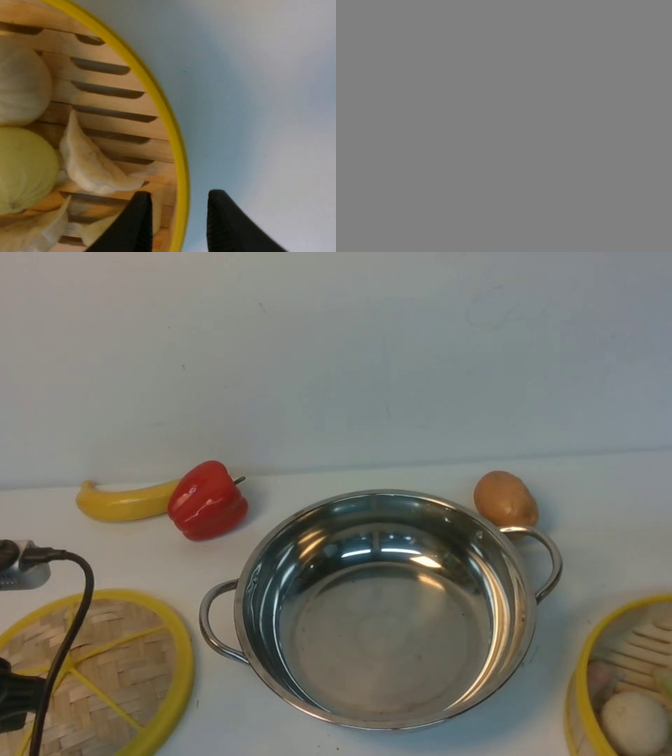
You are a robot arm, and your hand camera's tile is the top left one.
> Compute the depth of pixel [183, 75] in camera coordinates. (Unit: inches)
Approximately 8.4 in.
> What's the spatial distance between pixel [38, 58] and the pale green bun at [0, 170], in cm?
I'd say 6.4 cm.
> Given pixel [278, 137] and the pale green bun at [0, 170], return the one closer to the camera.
The pale green bun at [0, 170] is the nearer one.
